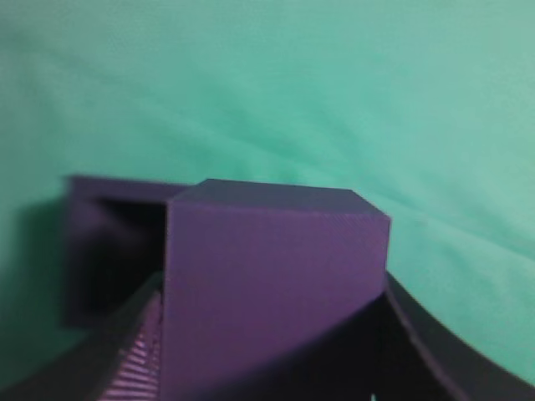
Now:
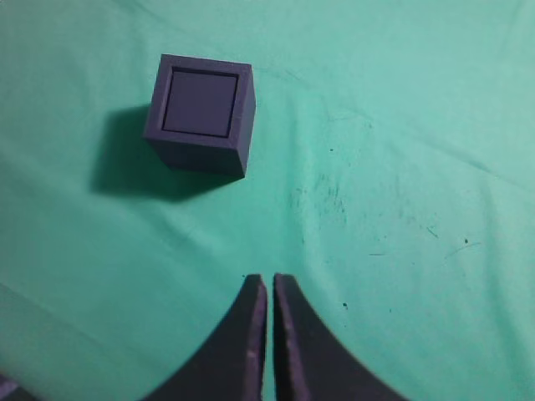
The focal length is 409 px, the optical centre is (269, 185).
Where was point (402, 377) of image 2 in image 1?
out of view
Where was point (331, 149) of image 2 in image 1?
hidden
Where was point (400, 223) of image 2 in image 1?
hidden
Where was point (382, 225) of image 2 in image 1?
hidden
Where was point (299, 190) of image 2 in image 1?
hidden
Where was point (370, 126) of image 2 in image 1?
[422, 212]
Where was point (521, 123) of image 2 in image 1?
out of view
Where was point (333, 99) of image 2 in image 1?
[365, 171]
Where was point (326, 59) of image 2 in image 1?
[353, 103]
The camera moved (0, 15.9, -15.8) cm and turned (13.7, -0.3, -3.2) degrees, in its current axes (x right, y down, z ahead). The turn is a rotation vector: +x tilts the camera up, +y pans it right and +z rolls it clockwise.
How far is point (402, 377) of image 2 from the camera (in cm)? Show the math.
Match in image 1: out of view, so can't triangulate
Depth by eye ≈ 37.5 cm
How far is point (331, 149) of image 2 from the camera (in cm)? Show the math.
Match in image 1: hidden, so can't triangulate
Depth by eye ≈ 43.6 cm
